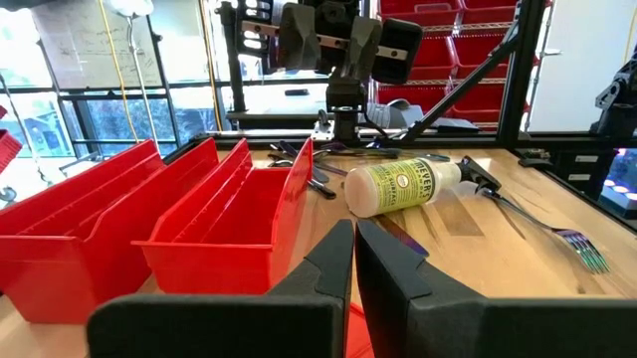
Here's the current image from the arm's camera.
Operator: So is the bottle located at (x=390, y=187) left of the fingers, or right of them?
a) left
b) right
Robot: b
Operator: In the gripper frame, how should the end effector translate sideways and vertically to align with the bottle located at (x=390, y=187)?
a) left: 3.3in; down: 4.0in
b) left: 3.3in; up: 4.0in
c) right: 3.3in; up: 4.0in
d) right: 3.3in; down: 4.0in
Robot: d
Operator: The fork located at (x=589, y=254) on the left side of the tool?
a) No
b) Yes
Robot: a
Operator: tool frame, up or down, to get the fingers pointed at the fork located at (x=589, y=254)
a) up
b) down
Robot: b
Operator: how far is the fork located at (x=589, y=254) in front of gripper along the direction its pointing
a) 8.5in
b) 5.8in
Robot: a
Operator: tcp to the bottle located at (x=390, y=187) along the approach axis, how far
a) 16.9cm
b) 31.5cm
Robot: b
